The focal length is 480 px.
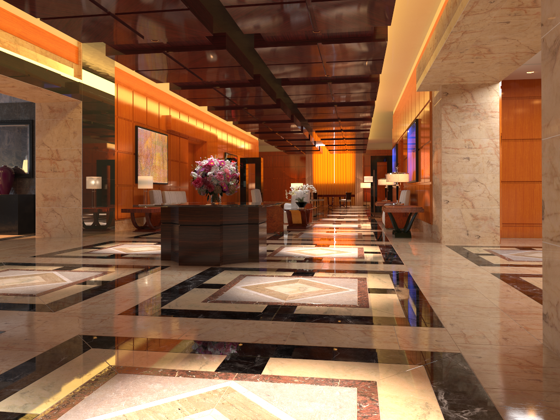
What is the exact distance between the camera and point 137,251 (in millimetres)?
7315

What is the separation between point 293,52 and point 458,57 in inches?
110

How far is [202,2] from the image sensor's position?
833 cm

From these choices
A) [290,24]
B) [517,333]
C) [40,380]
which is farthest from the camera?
[290,24]

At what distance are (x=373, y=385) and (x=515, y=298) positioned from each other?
236 cm

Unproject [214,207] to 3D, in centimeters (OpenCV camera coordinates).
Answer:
(-79, 20, 584)

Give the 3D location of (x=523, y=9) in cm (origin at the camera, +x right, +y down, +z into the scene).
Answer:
(245, -183, 489)

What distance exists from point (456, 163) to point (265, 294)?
533 centimetres

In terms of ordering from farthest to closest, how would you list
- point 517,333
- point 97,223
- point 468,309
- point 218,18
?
point 97,223 > point 218,18 > point 468,309 > point 517,333

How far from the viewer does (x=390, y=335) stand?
3.01 metres

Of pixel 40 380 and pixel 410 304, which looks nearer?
pixel 40 380

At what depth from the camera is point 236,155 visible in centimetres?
2210

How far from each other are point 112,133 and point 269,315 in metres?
8.60

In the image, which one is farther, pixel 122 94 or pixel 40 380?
pixel 122 94

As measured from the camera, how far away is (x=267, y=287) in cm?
452

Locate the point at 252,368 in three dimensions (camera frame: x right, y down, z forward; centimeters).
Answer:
(-14, 90, 245)

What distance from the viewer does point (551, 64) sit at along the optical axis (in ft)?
8.85

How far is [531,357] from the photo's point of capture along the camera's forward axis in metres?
2.59

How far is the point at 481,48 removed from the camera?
623 cm

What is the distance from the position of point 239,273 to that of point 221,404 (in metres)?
3.29

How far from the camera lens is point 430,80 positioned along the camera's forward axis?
26.4ft

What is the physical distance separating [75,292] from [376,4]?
4.85 metres

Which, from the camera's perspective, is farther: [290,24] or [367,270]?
[290,24]
